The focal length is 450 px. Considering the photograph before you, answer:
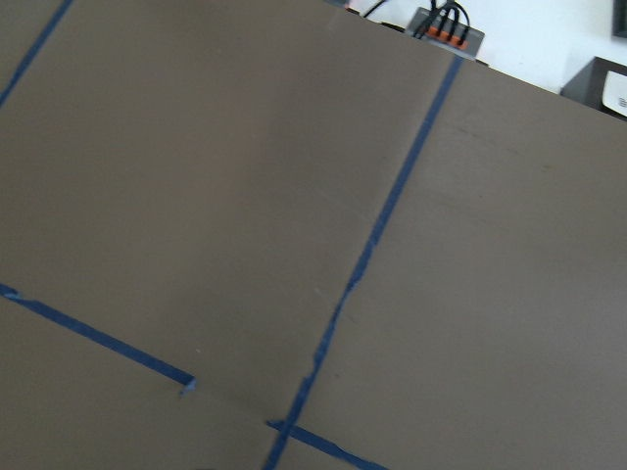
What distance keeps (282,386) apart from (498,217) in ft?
0.835

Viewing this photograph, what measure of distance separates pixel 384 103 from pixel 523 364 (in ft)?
0.918

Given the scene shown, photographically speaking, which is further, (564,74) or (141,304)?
(564,74)

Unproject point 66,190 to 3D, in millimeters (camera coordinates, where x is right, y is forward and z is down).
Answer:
(-239, 434, -41)

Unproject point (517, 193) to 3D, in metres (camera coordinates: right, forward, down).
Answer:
(0.197, 0.439, -0.039)

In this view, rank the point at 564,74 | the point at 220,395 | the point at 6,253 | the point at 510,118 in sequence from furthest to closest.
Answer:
the point at 564,74
the point at 510,118
the point at 6,253
the point at 220,395

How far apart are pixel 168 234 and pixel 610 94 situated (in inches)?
19.28

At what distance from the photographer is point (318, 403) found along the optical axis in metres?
0.393

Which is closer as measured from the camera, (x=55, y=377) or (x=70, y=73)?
(x=55, y=377)

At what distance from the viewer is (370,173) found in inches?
17.40

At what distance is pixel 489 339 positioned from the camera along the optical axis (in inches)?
16.05

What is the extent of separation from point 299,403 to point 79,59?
40.6cm

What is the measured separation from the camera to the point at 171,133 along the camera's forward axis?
449mm

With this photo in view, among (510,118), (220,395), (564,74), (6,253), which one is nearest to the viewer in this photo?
(220,395)

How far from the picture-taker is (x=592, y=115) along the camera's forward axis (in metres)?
0.457

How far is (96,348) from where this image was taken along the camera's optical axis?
15.82 inches

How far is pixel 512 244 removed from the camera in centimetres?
42.8

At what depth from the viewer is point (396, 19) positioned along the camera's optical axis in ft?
1.931

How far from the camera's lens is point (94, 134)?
44.7cm

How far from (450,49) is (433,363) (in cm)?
37.7

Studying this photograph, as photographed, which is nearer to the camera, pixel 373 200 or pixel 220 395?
pixel 220 395

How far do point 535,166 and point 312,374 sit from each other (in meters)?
0.294

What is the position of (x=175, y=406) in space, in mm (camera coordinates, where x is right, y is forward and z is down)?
(-120, 392, 150)
